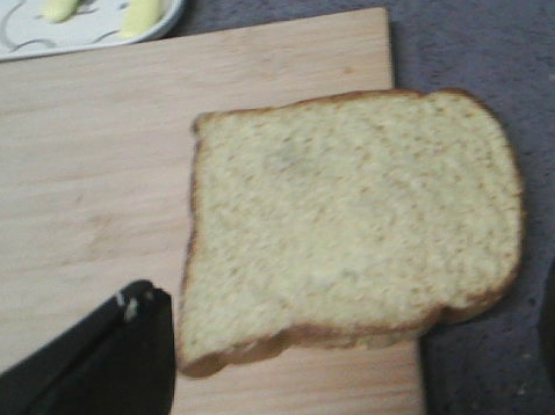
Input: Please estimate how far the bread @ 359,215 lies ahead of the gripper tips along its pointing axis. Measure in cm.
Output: roughly 11.7 centimetres
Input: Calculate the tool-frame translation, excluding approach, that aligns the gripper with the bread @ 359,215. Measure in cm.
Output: 0.4 centimetres right; 3.4 centimetres down
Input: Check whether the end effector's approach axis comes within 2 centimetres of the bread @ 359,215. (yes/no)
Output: no
